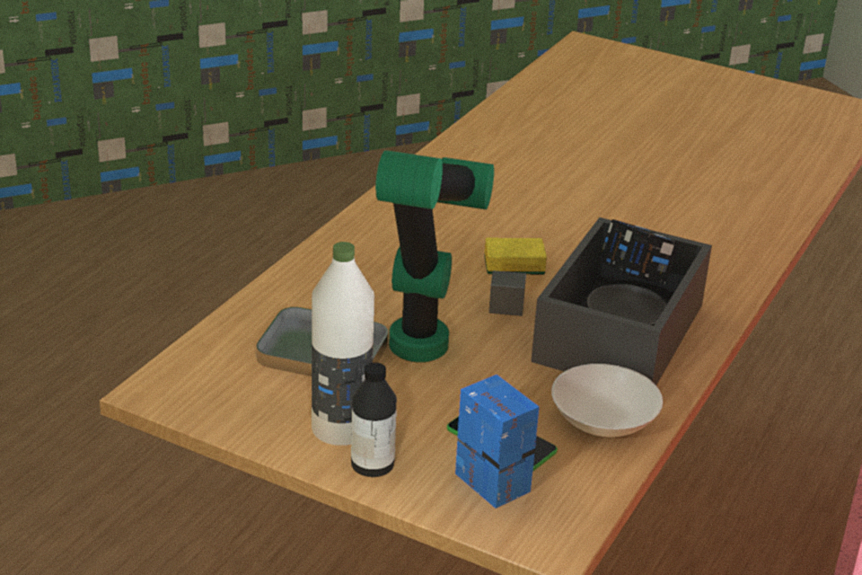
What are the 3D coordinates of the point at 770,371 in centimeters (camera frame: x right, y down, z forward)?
(90.9, 22.5, 392.7)

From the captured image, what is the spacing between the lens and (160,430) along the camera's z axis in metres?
2.188

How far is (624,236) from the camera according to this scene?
7.935 feet

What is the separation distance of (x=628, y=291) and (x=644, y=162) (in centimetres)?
56.3

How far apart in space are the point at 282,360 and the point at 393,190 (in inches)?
15.26

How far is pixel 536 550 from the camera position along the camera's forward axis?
1.979 metres

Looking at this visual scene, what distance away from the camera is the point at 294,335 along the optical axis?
2.389m

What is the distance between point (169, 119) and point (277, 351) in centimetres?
238.0

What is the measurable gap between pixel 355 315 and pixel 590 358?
45.0cm

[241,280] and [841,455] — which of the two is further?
[241,280]

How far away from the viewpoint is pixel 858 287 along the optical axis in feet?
14.172

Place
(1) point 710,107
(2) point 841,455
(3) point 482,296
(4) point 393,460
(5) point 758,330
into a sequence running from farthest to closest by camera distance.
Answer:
(5) point 758,330, (2) point 841,455, (1) point 710,107, (3) point 482,296, (4) point 393,460

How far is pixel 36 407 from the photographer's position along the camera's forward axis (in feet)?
11.985

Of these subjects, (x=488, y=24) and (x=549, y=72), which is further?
(x=488, y=24)

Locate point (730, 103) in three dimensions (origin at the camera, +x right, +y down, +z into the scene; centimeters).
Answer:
(66.2, -40.6, 324.8)

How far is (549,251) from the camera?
8.735 ft

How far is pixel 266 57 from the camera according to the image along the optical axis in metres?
4.603
